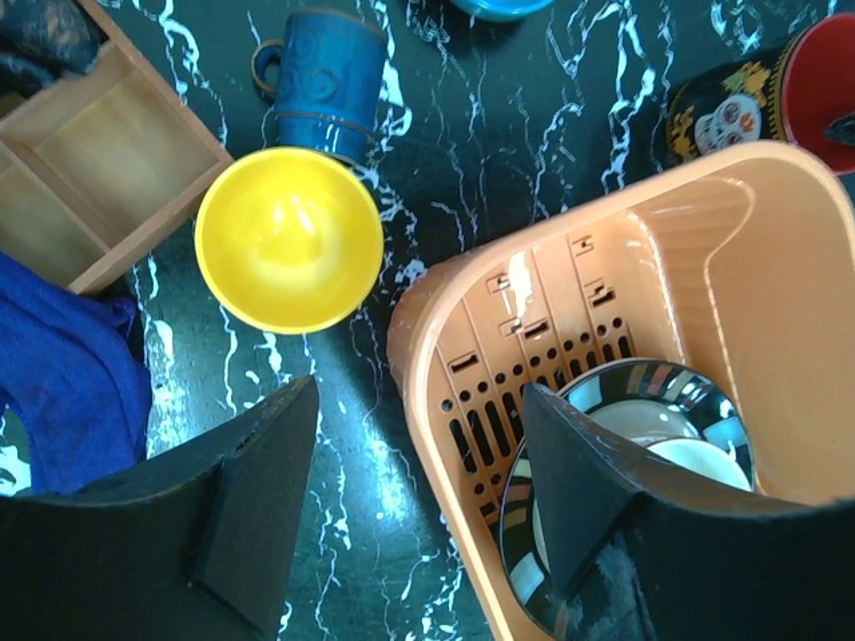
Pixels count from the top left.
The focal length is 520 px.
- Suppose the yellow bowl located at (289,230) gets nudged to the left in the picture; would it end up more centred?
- no
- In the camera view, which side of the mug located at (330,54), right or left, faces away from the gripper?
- left
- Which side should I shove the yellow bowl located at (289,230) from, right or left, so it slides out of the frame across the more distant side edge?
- left
